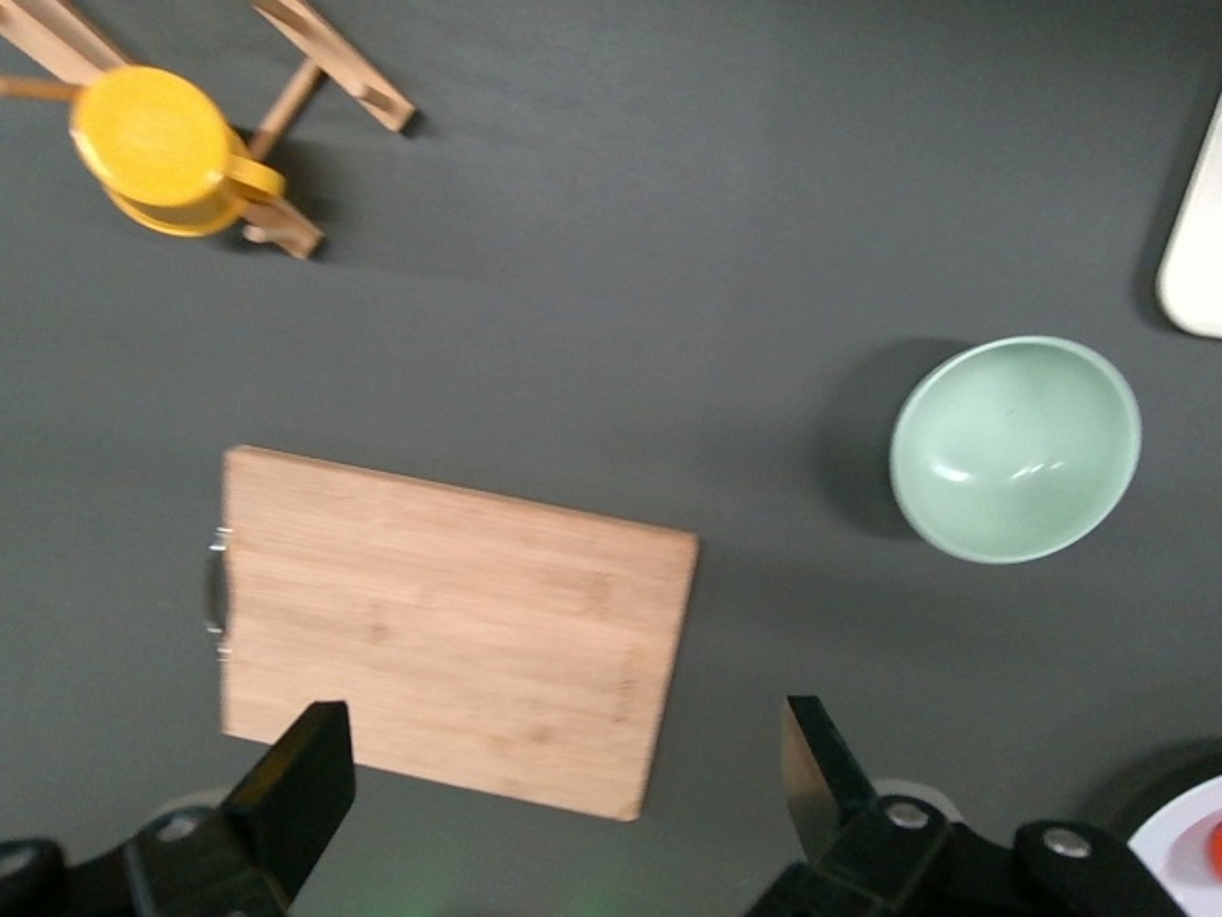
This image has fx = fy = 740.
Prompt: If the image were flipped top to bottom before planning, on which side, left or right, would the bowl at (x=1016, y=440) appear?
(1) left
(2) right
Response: (2) right

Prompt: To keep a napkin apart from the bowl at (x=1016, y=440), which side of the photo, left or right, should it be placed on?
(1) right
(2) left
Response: (2) left

